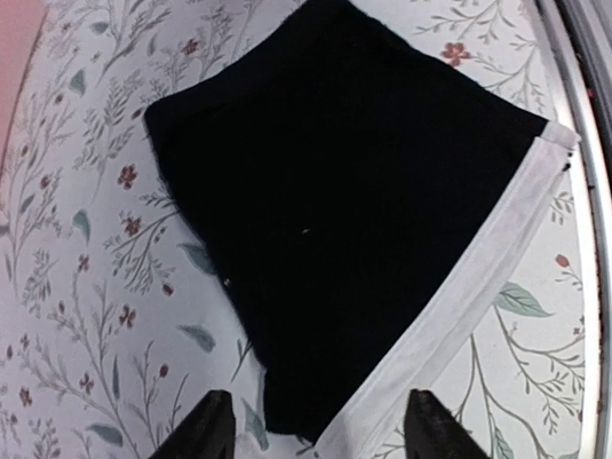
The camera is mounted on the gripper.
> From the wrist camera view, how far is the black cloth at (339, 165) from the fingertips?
about 13.0 cm
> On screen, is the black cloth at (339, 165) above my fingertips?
yes
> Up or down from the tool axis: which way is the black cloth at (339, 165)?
up
